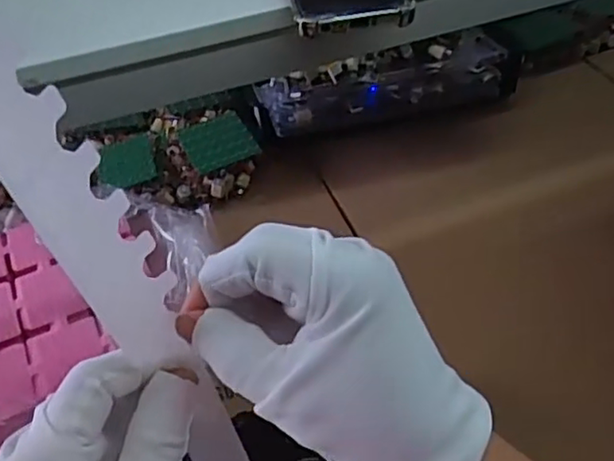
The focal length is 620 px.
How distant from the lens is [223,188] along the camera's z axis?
95.9cm

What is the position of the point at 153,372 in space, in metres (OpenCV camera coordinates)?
(-0.061, 0.056, 0.246)

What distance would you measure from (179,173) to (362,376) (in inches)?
32.03

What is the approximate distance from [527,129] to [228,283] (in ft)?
2.94

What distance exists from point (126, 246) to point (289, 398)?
3.02 inches

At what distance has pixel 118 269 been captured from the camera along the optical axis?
0.21m

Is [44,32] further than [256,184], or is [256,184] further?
[256,184]

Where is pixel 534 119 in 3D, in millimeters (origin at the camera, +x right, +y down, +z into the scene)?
(372, -181, 1010)

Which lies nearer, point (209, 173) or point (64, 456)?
point (64, 456)

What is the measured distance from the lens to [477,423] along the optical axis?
227mm

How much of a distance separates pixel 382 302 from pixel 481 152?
0.88 m

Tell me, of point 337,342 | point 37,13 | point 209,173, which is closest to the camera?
point 337,342

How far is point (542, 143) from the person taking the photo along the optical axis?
995 mm

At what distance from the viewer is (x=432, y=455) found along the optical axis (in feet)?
0.71

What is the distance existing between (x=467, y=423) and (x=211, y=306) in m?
0.10

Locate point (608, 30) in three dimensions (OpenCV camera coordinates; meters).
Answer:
(0.654, -0.435, 1.345)

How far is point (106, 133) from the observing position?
106.8cm

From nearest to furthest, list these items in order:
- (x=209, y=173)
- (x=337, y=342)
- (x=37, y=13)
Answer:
1. (x=337, y=342)
2. (x=37, y=13)
3. (x=209, y=173)

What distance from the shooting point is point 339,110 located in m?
0.96

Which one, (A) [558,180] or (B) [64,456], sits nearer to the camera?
(B) [64,456]

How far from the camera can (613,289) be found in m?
0.83

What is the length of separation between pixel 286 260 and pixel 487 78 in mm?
879

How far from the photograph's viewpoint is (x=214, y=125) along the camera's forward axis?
40.94 inches
